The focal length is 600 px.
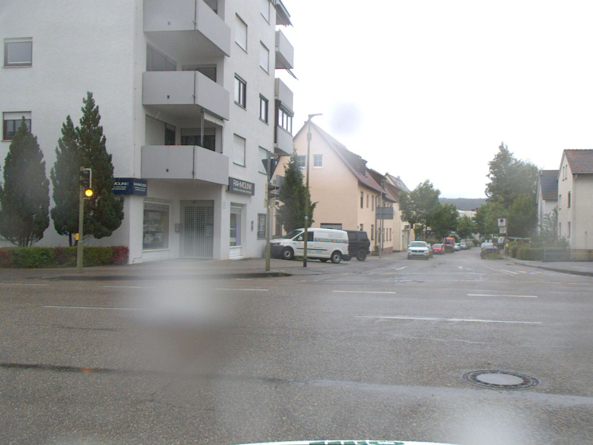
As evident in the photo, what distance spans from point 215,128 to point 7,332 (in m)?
18.8

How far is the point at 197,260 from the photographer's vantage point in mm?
25487

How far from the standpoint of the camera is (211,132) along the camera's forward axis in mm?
26926

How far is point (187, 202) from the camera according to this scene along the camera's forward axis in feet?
89.7

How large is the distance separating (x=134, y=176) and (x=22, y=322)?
44.9ft

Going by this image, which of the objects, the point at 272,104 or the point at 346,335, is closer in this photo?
the point at 346,335

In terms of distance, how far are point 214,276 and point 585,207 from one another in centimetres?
4607

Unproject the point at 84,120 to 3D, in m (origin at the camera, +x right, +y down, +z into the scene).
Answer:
(-8.07, -3.71, 23.26)

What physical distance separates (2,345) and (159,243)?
1895cm

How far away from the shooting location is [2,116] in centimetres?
2408

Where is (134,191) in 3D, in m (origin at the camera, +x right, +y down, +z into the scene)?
(-6.04, -1.10, 22.70)

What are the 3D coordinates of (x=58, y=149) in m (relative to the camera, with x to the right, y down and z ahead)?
(-9.18, -2.69, 23.56)

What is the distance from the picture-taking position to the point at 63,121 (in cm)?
2352

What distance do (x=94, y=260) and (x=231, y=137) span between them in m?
9.29

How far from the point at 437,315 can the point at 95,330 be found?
5.32 m

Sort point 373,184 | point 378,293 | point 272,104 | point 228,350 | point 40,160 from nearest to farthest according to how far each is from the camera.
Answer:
1. point 228,350
2. point 378,293
3. point 40,160
4. point 272,104
5. point 373,184

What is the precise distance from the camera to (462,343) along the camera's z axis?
7.49 meters

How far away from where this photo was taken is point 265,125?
3340 centimetres

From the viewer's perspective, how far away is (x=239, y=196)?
95.3 feet

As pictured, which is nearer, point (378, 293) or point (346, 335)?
point (346, 335)

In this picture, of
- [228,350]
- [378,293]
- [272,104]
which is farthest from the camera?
[272,104]

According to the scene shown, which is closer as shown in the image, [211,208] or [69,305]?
[69,305]

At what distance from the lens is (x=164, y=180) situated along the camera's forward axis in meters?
25.3
